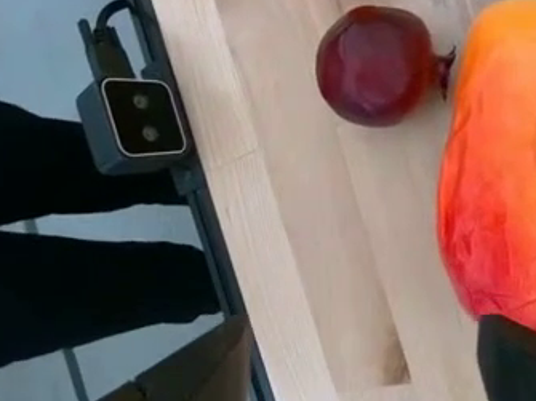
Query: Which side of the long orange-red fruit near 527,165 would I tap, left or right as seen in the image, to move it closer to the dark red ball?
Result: right
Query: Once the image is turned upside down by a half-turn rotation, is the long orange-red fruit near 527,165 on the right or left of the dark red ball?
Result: left
